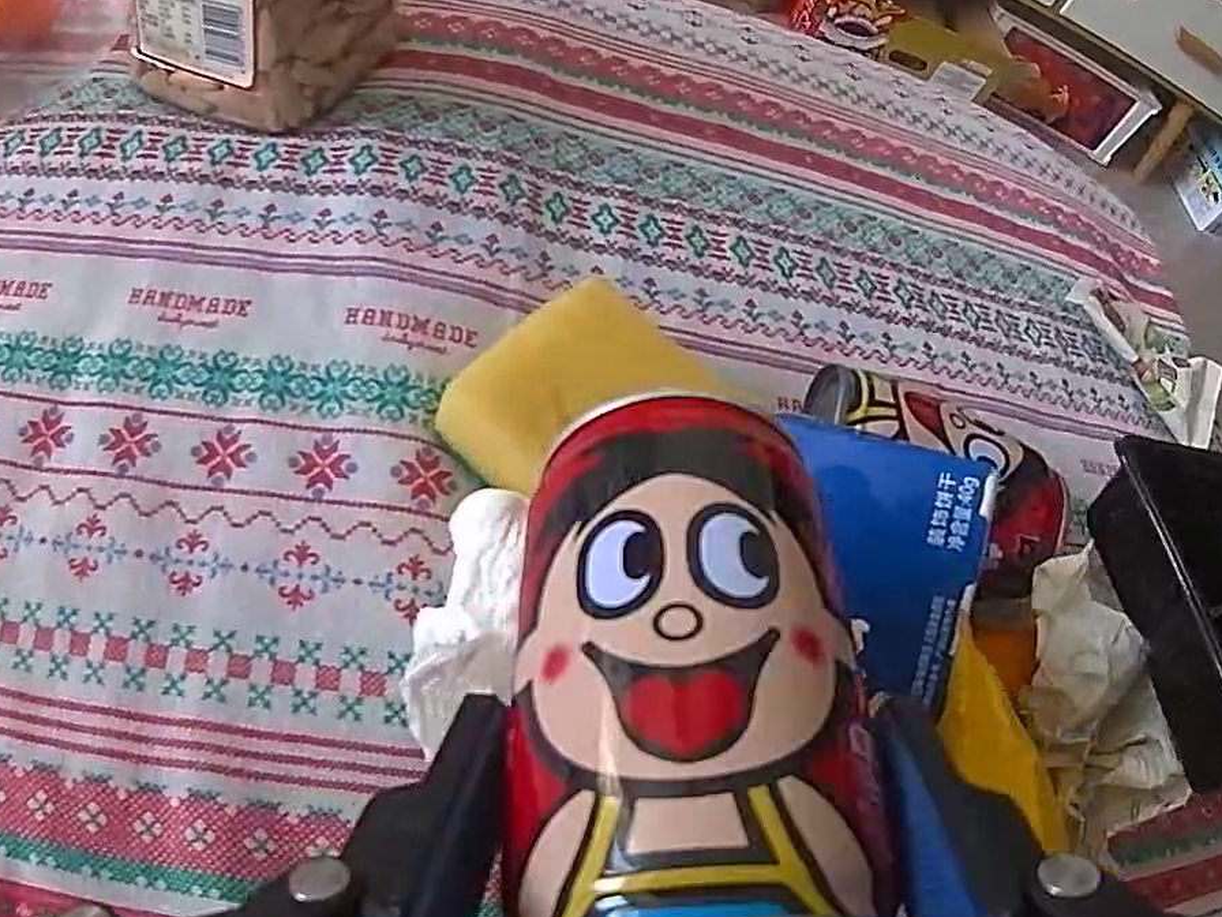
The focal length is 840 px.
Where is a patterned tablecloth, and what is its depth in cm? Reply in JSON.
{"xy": [45, 496], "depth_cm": 17.3}
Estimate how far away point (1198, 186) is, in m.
1.249
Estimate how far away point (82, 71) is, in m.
0.230
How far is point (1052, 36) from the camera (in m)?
1.013
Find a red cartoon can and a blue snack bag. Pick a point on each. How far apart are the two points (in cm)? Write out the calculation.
Red cartoon can: at (686, 687), depth ≈ 9.2 cm
Blue snack bag: at (904, 536), depth ≈ 18.3 cm
Difference across the image ≈ 5.0 cm
Depth difference = 18.3 − 9.2 = 9.1 cm
Distance = √(difference across the image² + depth difference²) = √(5.0² + 9.1²) = 10.4 cm
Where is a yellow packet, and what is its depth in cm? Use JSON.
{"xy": [994, 753], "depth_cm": 15.7}
